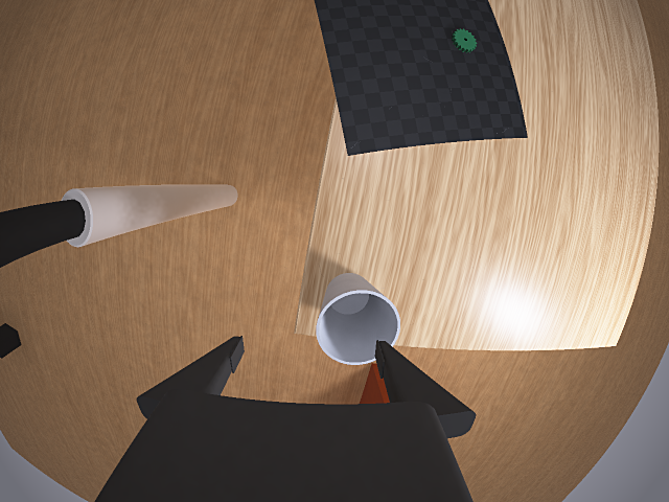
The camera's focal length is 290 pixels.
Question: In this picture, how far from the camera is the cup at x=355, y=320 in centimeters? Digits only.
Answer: 36.3

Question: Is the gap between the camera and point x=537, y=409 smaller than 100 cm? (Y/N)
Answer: N

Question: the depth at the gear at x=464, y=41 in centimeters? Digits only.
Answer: 30.0

